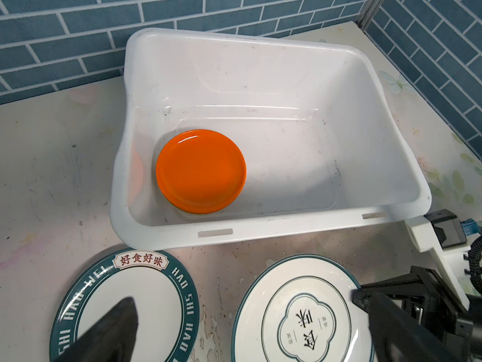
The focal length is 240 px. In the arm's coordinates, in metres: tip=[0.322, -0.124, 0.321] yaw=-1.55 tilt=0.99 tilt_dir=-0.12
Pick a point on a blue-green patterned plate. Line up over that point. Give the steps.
Blue-green patterned plate: pixel (147, 276)
Where the gripper would land: (206, 310)
Offset right in the image ≈ -0.088 m
Offset up in the image ≈ 0.042 m
Image right, in the arm's axes = (cos(yaw), sin(yaw)) = (cos(-1.55), sin(-1.55)) = (0.021, -1.000)
Image up, in the arm's axes = (-sin(yaw), cos(yaw)) = (1.000, 0.021)
Move = offset right * image right + offset up * image up = -0.088 * (0.021, -1.000) + 0.042 * (1.000, 0.021) = (0.040, 0.089) m
Target = tip + move = (0.322, -0.124) + (0.040, 0.089) = (0.362, -0.035) m
Distance to move = sqrt(0.040^2 + 0.089^2) = 0.098 m
Lined up before moving (within 0.02 m)? 0.098 >= 0.02, so no
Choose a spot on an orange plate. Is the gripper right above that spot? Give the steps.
Orange plate: pixel (200, 163)
Where the gripper would land: (206, 310)
Offset right in the image ≈ -0.029 m
Offset up in the image ≈ 0.210 m
Image right, in the arm's axes = (cos(yaw), sin(yaw)) = (cos(-1.55), sin(-1.55)) = (0.021, -1.000)
Image up, in the arm's axes = (-sin(yaw), cos(yaw)) = (1.000, 0.021)
Move = offset right * image right + offset up * image up = -0.029 * (0.021, -1.000) + 0.210 * (1.000, 0.021) = (0.209, 0.033) m
Target = tip + move = (0.322, -0.124) + (0.209, 0.033) = (0.531, -0.091) m
Distance to move = sqrt(0.209^2 + 0.033^2) = 0.212 m
Lined up (within 0.02 m)? 0.212 >= 0.02, so no
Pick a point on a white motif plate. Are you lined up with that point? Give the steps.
White motif plate: pixel (300, 320)
Where the gripper would land: (206, 310)
Offset right in the image ≈ 0.116 m
Offset up in the image ≈ -0.012 m
Image right, in the arm's axes = (cos(yaw), sin(yaw)) = (cos(-1.55), sin(-1.55)) = (0.021, -1.000)
Image up, in the arm's axes = (-sin(yaw), cos(yaw)) = (1.000, 0.021)
Move = offset right * image right + offset up * image up = 0.116 * (0.021, -1.000) + (-0.012) * (1.000, 0.021) = (-0.010, -0.116) m
Target = tip + move = (0.322, -0.124) + (-0.010, -0.116) = (0.312, -0.240) m
Distance to move = sqrt((-0.010)^2 + (-0.116)^2) = 0.116 m
Lined up (within 0.02 m)? 0.116 >= 0.02, so no
